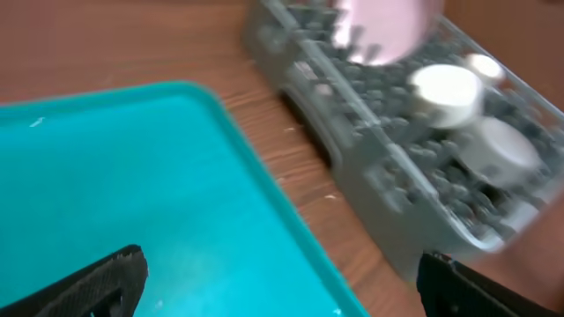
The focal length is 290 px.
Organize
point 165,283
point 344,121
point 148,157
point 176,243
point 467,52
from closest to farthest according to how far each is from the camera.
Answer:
point 165,283 → point 176,243 → point 148,157 → point 344,121 → point 467,52

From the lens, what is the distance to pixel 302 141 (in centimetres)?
41.5

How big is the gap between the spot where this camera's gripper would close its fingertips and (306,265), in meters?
0.222

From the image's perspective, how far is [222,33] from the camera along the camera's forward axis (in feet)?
1.688

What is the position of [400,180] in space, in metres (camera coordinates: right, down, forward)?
(0.129, 0.024, 0.315)

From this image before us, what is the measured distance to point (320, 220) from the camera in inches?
13.54

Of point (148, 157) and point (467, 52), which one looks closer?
point (148, 157)

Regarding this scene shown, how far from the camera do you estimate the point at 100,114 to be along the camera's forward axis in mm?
329

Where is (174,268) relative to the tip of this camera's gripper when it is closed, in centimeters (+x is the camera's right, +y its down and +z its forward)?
(-9.8, 6.5, 16.3)

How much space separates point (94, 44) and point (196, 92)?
16.3 centimetres

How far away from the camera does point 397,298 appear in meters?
0.314

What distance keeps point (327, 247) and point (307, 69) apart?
23.6 cm

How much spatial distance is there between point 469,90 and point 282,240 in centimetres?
37.3

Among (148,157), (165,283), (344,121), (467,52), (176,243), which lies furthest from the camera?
(467,52)

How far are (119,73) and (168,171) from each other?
17.1cm

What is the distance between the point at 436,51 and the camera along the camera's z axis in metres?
0.607

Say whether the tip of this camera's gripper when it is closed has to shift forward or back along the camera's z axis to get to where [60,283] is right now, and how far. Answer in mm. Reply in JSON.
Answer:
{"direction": "back", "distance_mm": 30}

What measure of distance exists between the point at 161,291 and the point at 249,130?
0.223 meters

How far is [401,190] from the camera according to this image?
316mm

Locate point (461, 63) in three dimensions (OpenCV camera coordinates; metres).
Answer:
(0.343, -0.185, 0.547)

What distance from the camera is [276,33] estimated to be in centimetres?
43.2

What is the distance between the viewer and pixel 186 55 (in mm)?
446

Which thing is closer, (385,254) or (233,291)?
(233,291)

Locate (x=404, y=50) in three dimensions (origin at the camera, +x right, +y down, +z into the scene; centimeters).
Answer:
(20.5, -18.3, 47.9)

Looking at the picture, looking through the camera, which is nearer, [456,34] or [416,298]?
[416,298]

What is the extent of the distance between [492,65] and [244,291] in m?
0.563

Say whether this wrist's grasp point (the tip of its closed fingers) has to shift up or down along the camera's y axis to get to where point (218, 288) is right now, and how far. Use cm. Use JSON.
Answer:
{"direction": "down", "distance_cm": 8.4}
